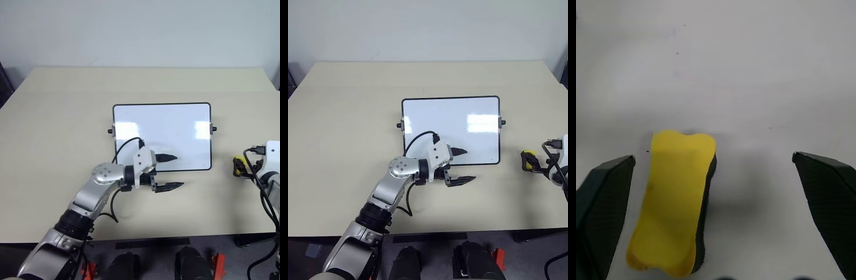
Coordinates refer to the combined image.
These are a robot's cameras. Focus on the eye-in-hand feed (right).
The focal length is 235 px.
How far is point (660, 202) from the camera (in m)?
0.107
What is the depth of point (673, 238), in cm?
10.0
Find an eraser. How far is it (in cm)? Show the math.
Pixel: (674, 201)
Opposite edges: (660, 269), (678, 132)
Size in the image = sqrt((678 - 660)**2 + (269 - 132)**2) = 138 px
True size ~ 6.3 cm
Depth = focal length * true size / size in the image = 235 * 6.3 / 138 = 10.7 cm
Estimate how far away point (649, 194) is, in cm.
10.9
